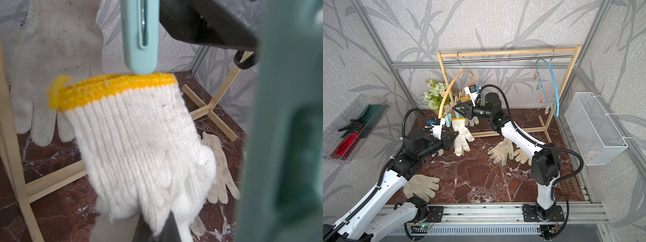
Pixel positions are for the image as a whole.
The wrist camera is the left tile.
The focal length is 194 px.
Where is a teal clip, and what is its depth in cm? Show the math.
Pixel: (140, 14)
Edges: (121, 7), (159, 5)
Apparent size = √((159 - 121)² + (7 - 5)²) = 38 px
True size ≈ 1.5 cm
Distance from the camera = focal length × true size / apparent size = 194 × 1.5 / 38 = 7.7 cm
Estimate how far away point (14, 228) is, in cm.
30.6
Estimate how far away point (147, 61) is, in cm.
8.5
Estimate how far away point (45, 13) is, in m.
0.16
